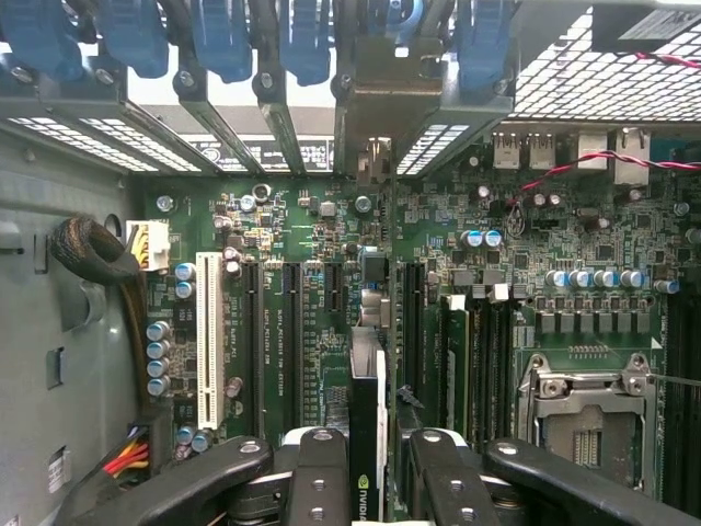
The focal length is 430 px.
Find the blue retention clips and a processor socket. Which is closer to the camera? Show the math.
Blue retention clips: pixel (219, 37), depth ≈ 9.5 cm
Processor socket: pixel (586, 418), depth ≈ 22.8 cm
Comparison: 9.5 < 22.8
Closer: blue retention clips
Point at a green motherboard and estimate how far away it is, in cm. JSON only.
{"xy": [296, 252], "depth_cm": 22.1}
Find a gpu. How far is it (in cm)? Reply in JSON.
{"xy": [366, 418], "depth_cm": 12.1}
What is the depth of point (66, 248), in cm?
15.2
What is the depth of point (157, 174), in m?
0.21
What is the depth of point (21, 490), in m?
0.14
